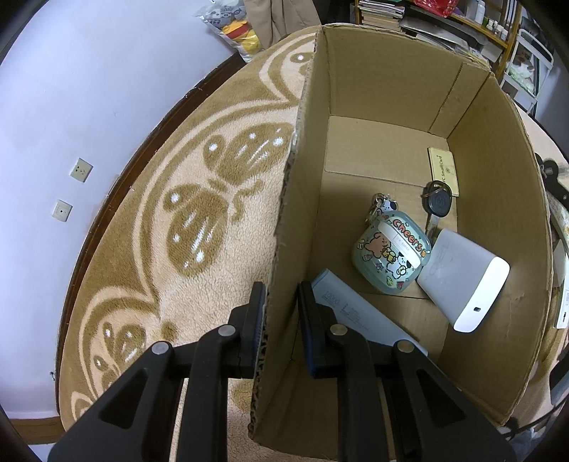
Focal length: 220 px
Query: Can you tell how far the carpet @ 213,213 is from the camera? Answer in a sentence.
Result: Along the camera's viewing axis, the carpet @ 213,213 is 22.0 cm out.
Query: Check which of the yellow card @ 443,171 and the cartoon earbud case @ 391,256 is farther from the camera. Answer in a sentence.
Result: Seen from the camera, of the yellow card @ 443,171 and the cartoon earbud case @ 391,256 the further one is the yellow card.
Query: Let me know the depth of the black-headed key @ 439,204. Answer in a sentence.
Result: The distance from the camera to the black-headed key @ 439,204 is 15.5 cm.
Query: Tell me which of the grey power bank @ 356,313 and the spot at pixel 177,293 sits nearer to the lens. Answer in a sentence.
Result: In this photo, of the grey power bank @ 356,313 and the spot at pixel 177,293, the one closer to the camera is the grey power bank @ 356,313.
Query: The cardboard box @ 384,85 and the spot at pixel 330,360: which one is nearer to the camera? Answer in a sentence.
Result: Between the spot at pixel 330,360 and the cardboard box @ 384,85, the nearer to the camera turns out to be the spot at pixel 330,360.
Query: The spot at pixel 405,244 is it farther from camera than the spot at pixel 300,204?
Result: Yes
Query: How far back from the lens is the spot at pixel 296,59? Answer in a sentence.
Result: From the viewpoint of this photo, the spot at pixel 296,59 is 27.9 cm away.
